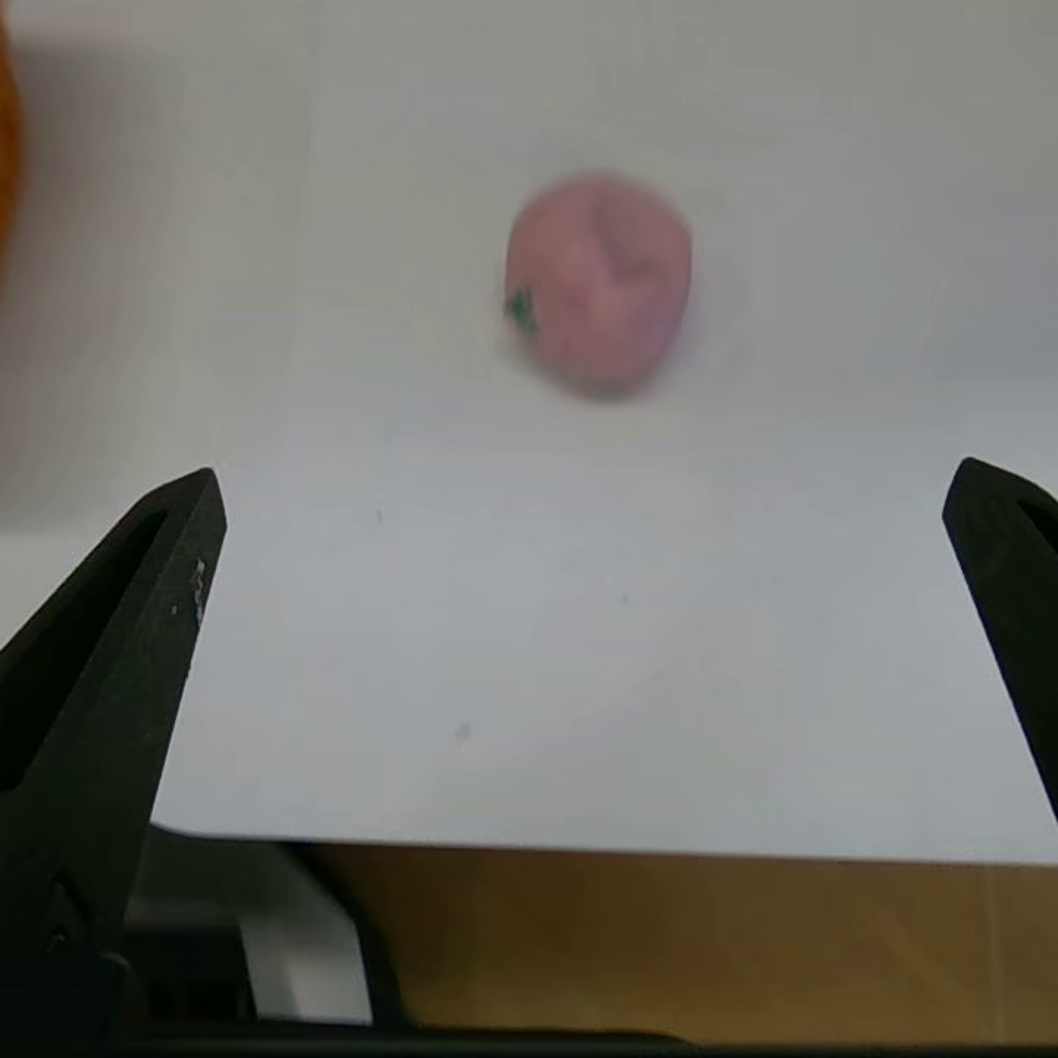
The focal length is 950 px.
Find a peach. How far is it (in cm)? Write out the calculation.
Location: (597, 284)
Opposite edges: (562, 383), (628, 178)
Span in pixels = sqrt((628 - 562)^2 + (383 - 178)^2) = 215 px
Real span ≈ 6.6 cm
Distance = focal length * real span / span in pixels = 950 * 6.6 / 215 = 29.2 cm
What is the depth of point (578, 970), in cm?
67.0
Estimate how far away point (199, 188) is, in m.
0.332
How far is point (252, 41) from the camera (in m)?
0.348
